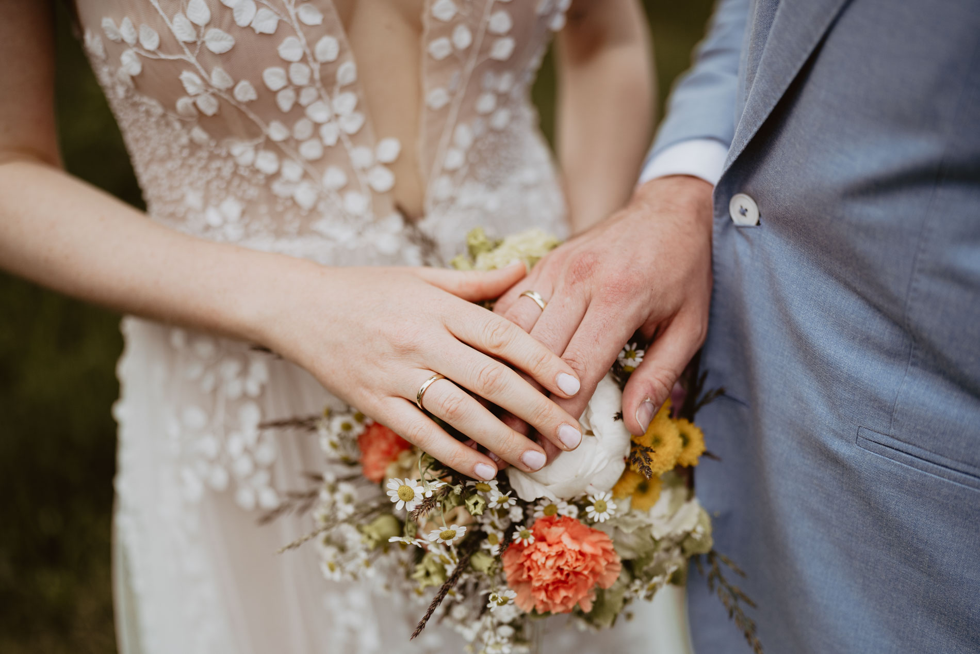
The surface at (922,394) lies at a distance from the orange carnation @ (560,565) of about 208 mm.
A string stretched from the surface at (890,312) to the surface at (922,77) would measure 115 mm.
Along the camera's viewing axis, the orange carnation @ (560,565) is 403 mm out.
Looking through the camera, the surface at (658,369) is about 428 mm away.
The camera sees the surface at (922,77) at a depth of 342 mm.
